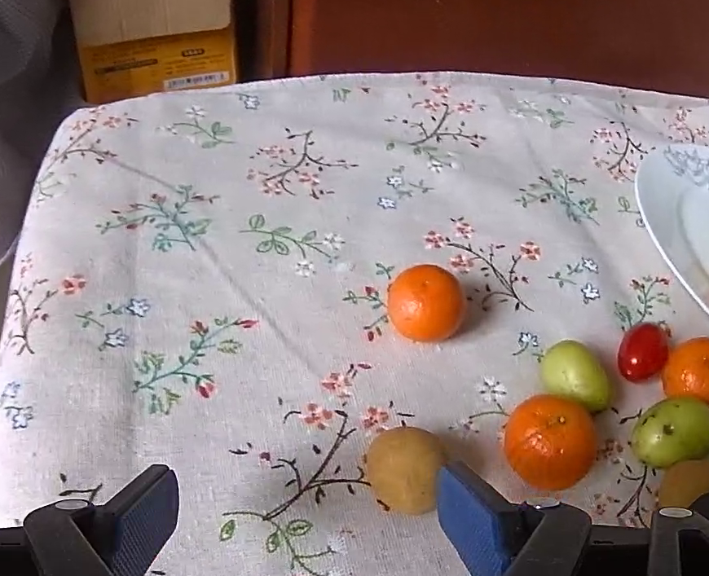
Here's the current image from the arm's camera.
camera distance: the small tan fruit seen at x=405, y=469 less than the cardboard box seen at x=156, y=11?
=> yes
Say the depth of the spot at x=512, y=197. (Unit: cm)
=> 31 cm
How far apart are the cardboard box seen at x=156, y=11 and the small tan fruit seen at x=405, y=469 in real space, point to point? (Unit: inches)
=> 15 in
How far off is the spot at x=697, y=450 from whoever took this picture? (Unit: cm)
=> 19 cm
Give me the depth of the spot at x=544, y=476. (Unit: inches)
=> 7 in
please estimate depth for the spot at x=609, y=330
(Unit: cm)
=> 25 cm
